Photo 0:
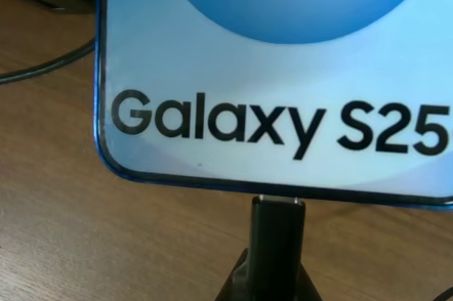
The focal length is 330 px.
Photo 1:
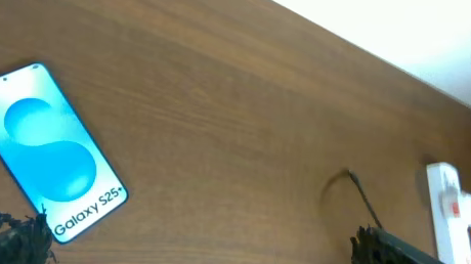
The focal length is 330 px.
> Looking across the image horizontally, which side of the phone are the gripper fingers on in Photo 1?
Right
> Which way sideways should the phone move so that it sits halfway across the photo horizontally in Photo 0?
Left
